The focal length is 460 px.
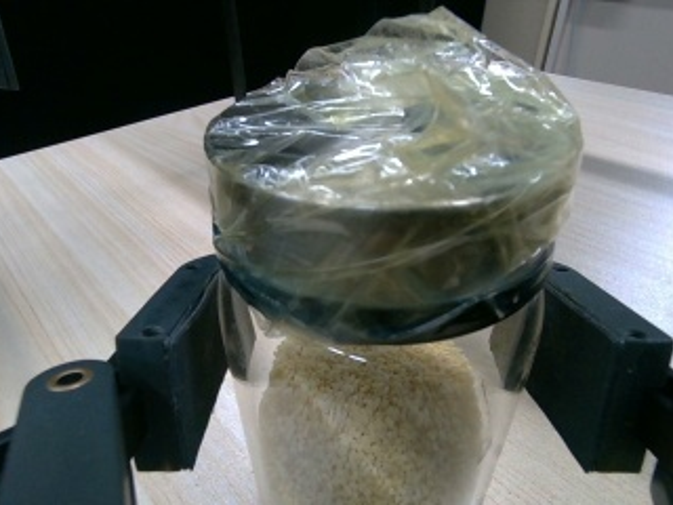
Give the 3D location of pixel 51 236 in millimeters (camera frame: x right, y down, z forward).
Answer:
(-150, -8, 238)

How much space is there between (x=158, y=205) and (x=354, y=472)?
0.768 feet

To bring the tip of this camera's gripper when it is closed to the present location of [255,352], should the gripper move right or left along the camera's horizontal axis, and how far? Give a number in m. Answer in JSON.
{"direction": "left", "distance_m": 0.018}

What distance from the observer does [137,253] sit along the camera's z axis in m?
0.226

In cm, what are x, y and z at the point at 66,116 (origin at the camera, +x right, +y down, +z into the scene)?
(-62.1, -31.2, 103.4)

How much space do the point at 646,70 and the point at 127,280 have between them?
1667 millimetres

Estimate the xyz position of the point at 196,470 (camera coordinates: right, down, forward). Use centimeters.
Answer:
(-4.2, 6.5, 13.6)

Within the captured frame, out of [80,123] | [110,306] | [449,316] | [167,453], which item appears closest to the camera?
[449,316]

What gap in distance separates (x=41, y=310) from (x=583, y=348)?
0.669ft

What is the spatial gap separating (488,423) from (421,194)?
1.74 inches

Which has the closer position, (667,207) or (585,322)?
(585,322)

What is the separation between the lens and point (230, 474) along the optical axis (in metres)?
0.135

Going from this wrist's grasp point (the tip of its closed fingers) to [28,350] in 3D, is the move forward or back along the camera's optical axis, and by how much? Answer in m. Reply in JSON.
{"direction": "forward", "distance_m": 0.062}

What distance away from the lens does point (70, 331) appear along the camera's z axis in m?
0.182

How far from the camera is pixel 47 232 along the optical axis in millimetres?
242

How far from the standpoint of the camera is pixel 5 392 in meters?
0.158

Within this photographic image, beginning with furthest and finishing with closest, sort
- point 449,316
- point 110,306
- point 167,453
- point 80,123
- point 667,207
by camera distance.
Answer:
point 80,123, point 667,207, point 110,306, point 167,453, point 449,316

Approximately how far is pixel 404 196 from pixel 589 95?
473mm

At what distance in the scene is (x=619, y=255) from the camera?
223mm

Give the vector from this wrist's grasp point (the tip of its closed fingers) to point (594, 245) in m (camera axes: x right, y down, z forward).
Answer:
(0.122, -0.010, 0.118)

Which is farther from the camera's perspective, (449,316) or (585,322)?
(585,322)

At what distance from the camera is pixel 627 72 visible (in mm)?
1425

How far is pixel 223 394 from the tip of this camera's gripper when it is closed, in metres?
0.077

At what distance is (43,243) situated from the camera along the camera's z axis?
0.764 feet

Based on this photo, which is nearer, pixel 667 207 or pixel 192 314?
pixel 192 314

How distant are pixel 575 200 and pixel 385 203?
0.872ft

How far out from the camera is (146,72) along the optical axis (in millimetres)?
1090
